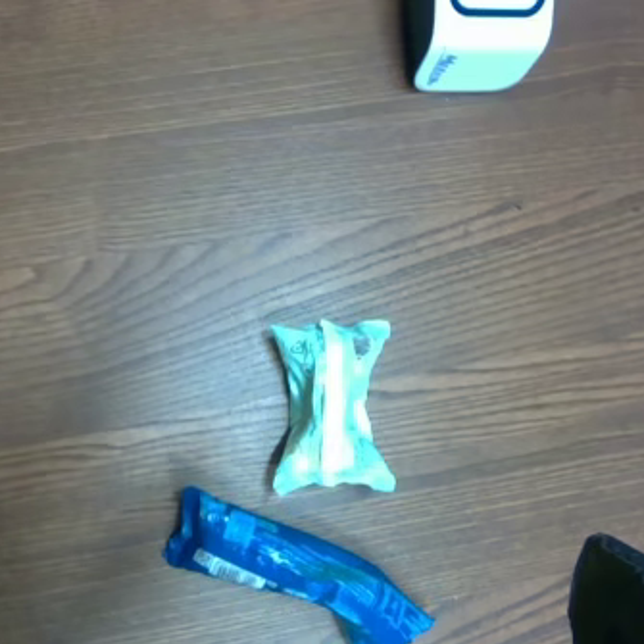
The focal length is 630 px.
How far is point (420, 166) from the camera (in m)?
0.488
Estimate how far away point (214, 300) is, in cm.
45.7
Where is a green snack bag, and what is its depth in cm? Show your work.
Position in the image: (331, 458)
Edge pixels: (328, 321), (334, 484)
Span in pixels = √((334 - 328)² + (484 - 321)²) = 163 px
Real span ≈ 10.9 cm
Distance from the camera = focal length · real span / span in pixels = 630 · 10.9 / 163 = 42.1 cm
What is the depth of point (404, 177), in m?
0.485
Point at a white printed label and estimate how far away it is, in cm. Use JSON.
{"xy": [220, 568], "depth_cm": 40.2}
